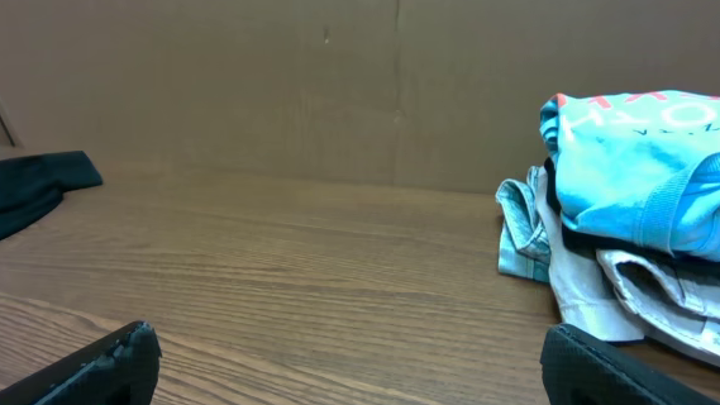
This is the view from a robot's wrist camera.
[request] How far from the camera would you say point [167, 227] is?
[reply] 21.2 inches
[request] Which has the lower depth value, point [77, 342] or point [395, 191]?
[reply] Point [77, 342]
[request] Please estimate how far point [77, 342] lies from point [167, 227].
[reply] 8.1 inches
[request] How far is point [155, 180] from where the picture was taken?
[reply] 27.0 inches
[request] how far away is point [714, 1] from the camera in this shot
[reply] 17.5 inches
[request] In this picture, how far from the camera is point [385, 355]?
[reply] 13.3 inches
